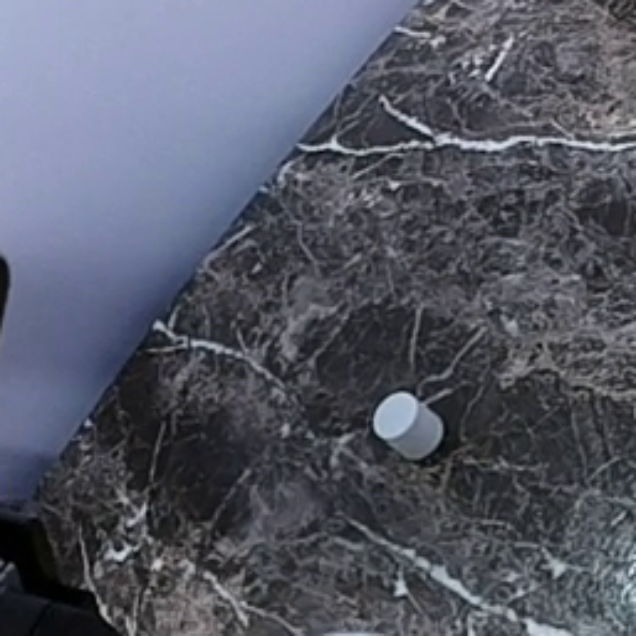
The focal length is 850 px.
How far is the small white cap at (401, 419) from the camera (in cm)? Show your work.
Actual size ≈ 3.2 cm
Endpoints: (381, 403), (436, 448)
Size in pixels = √((436 - 381)² + (448 - 403)²) = 71 px
Depth = focal length · actual size / size in pixels = 850 · 3.2 / 71 = 38.3 cm
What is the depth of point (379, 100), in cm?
55.3
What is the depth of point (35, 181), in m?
0.532
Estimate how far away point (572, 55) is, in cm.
46.3
